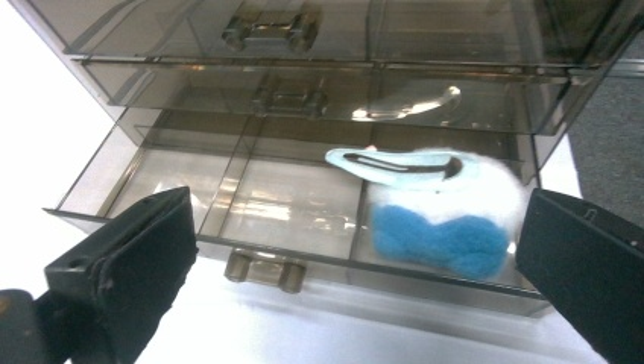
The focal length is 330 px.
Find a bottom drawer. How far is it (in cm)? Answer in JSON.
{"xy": [280, 207], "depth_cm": 18.0}
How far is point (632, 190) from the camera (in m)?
0.829
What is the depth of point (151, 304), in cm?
6.9
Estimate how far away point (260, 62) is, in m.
0.142
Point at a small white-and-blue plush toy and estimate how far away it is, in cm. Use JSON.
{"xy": [448, 196], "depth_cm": 13.1}
